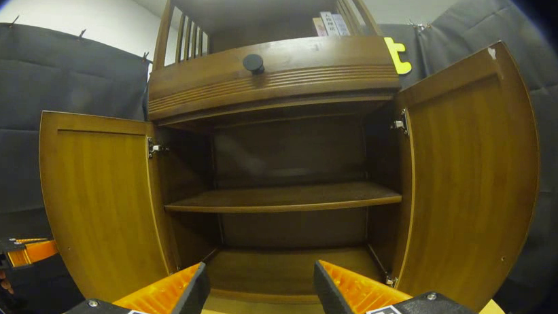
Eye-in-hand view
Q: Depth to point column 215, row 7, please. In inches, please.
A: 24.1 inches
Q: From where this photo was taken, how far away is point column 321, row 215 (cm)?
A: 77.0 centimeters
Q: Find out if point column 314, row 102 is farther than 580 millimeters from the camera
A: no
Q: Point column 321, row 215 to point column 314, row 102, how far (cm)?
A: 52.8 centimeters
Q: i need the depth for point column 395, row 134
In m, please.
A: 0.410 meters
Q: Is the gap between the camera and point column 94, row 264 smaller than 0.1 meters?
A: no
